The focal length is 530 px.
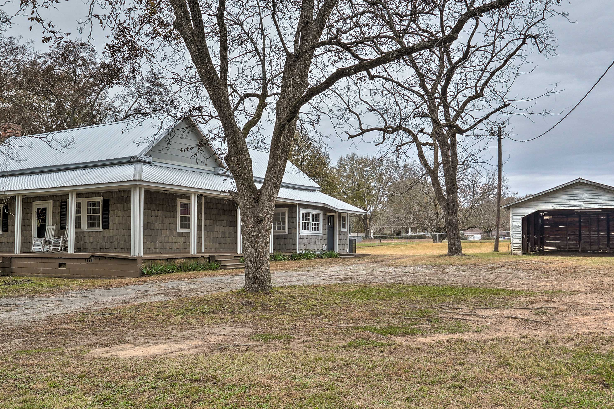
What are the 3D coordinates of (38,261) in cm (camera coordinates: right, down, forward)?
(-901, 192, 1778)

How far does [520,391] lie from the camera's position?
14.7 feet

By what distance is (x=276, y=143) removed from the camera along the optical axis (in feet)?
32.7

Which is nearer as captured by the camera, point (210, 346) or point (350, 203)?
point (210, 346)

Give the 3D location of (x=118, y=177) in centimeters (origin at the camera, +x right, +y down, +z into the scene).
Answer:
(-603, -87, 1688)

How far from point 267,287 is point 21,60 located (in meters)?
21.1

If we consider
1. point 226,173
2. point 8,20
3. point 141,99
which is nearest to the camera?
point 8,20

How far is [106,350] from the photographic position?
19.7 feet

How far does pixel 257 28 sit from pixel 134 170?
829 cm

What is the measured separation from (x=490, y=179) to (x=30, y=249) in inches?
1487

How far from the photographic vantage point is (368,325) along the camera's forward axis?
24.3 ft

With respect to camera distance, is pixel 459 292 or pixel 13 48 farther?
pixel 13 48

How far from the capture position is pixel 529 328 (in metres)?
7.17

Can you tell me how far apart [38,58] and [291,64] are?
23.8m

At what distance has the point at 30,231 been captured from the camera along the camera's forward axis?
20.1 meters

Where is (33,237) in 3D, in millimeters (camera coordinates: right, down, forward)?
(-10138, 1211, 19543)

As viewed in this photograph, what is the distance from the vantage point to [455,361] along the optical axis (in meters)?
5.38

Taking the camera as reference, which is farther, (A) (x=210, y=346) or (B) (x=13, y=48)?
(B) (x=13, y=48)

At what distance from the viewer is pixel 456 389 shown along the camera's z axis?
14.8 feet

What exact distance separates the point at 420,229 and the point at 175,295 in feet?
217

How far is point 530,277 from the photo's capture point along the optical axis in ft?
46.4

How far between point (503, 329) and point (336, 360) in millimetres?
2777

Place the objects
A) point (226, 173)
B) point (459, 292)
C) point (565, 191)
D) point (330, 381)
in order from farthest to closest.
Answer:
1. point (565, 191)
2. point (226, 173)
3. point (459, 292)
4. point (330, 381)
